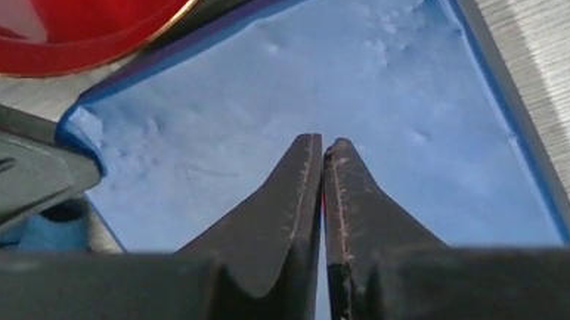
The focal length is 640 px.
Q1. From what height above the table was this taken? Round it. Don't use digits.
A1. twenty-eight centimetres

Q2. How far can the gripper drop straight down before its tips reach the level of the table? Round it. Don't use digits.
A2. fifteen centimetres

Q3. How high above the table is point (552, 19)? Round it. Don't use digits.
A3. zero centimetres

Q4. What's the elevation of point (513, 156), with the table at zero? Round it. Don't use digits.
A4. six centimetres

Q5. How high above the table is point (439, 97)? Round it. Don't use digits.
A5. five centimetres

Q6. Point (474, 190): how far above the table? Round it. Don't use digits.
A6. six centimetres

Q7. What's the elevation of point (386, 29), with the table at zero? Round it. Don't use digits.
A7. five centimetres

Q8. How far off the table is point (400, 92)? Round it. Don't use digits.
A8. five centimetres

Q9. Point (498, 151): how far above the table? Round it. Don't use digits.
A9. six centimetres

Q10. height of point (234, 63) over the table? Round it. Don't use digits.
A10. five centimetres

